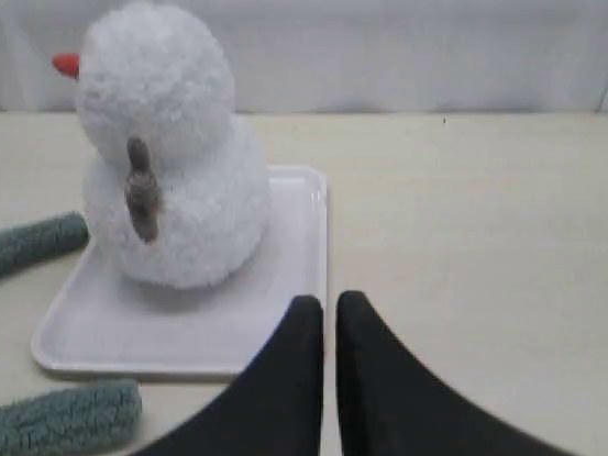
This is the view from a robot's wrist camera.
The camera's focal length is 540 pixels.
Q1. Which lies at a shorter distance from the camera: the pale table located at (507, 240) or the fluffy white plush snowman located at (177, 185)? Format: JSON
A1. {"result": "fluffy white plush snowman"}

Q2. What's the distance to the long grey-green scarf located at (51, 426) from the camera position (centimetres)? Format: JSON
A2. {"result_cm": 30.3}

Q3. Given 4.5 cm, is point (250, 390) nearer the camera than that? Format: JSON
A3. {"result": false}

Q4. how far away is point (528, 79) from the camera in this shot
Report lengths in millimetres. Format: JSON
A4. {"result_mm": 672}

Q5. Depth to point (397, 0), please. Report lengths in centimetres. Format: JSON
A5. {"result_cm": 62.2}

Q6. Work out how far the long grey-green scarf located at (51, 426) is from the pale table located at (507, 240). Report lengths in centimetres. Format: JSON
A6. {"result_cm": 36.6}

